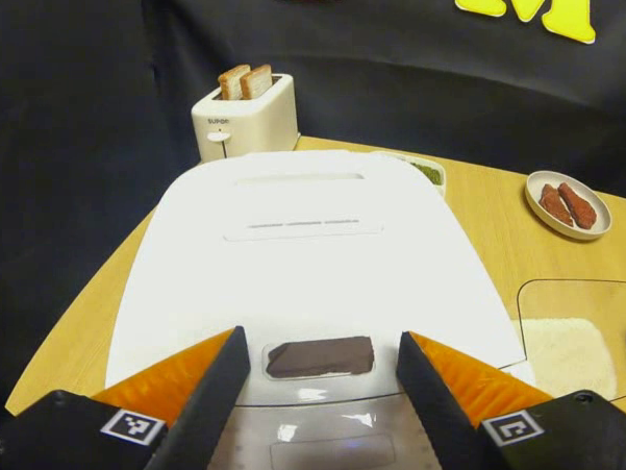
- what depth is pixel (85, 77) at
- 49.3 cm or so.
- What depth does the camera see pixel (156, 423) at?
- Its depth is about 7.8 cm.
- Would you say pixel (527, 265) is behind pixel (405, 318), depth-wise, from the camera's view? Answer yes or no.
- Yes
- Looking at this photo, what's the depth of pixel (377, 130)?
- Roughly 65.8 cm.
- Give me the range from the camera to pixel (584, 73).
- That's 45.1 cm.
